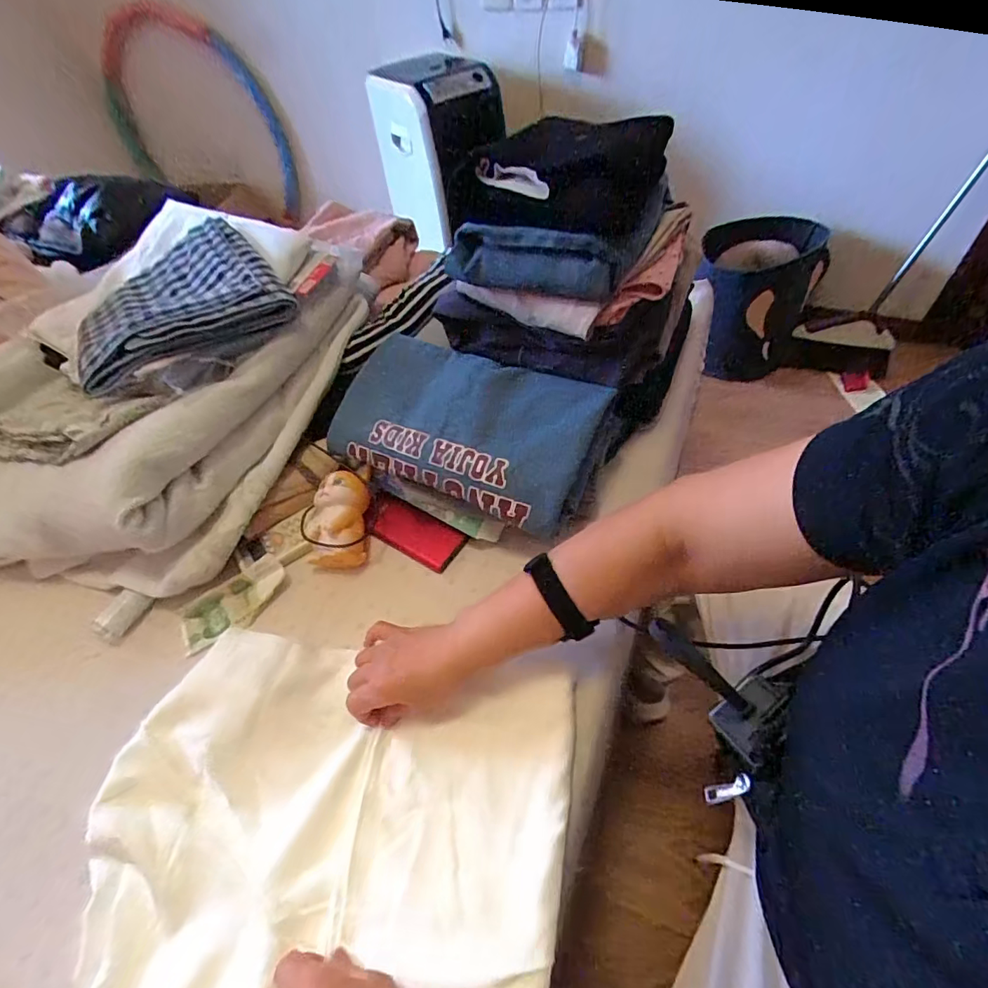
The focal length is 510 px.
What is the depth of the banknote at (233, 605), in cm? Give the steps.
Edges: (182, 637), (286, 573)
Physical size ≈ 13.6 cm
Size in the image = √((286 − 182)² + (637 − 573)²) = 122 px
Distance = focal length × physical size / size in the image = 510 × 13.6 / 122 = 56.9 cm
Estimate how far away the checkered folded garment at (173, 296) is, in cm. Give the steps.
Edges: (89, 395), (264, 256)
Physical size ≈ 27.5 cm
Size in the image = √((264 − 89)² + (395 − 256)²) = 223 px
Distance = focal length × physical size / size in the image = 510 × 27.5 / 223 = 62.9 cm
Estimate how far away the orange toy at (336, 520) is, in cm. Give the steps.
Edges: (337, 469), (337, 571)
Physical size ≈ 11.9 cm
Size in the image = 571 − 469 = 102 px
Distance = focal length × physical size / size in the image = 510 × 11.9 / 102 = 59.5 cm
